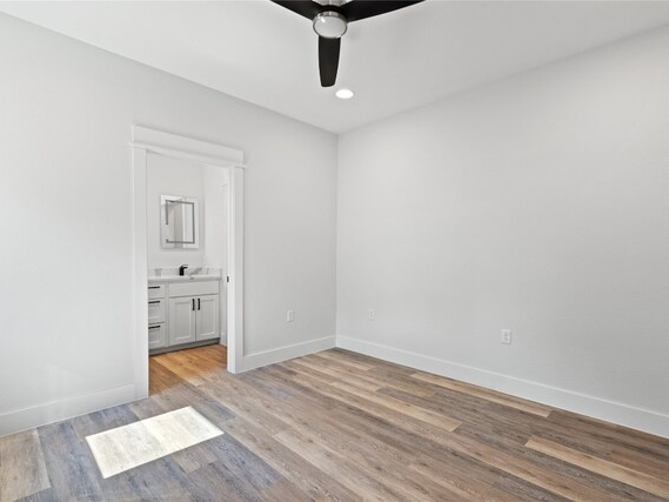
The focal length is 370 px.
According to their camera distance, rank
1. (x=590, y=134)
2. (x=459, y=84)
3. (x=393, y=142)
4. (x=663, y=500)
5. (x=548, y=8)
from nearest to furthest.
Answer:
(x=663, y=500), (x=548, y=8), (x=590, y=134), (x=459, y=84), (x=393, y=142)

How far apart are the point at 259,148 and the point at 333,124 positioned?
3.05ft

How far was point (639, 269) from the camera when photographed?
94.0 inches

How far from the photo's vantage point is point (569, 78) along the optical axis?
266 cm

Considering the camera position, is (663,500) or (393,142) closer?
(663,500)

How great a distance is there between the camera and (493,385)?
3.06m

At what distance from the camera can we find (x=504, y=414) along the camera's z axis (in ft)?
8.53

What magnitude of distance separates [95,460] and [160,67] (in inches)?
108

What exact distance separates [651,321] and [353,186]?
292 cm

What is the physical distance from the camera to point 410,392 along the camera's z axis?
9.89ft

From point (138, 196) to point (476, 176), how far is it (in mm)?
2792

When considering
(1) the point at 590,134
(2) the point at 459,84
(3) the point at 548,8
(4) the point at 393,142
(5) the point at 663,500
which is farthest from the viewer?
(4) the point at 393,142

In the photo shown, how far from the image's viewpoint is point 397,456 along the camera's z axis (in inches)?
81.6

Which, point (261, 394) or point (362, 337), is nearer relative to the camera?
point (261, 394)

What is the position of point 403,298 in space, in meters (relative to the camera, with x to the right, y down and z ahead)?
(0.72, 0.49, 3.75)

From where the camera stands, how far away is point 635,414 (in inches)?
93.7

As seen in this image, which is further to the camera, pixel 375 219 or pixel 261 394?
pixel 375 219

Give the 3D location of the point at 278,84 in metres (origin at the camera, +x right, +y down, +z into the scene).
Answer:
(-0.48, -1.42, 3.13)

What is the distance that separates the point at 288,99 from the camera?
3437 millimetres

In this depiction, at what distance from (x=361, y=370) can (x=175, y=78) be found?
307 centimetres

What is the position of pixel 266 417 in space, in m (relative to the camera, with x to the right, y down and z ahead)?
(-0.47, 1.16, 2.55)

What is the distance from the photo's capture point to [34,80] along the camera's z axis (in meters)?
2.41

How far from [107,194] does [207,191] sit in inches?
90.5
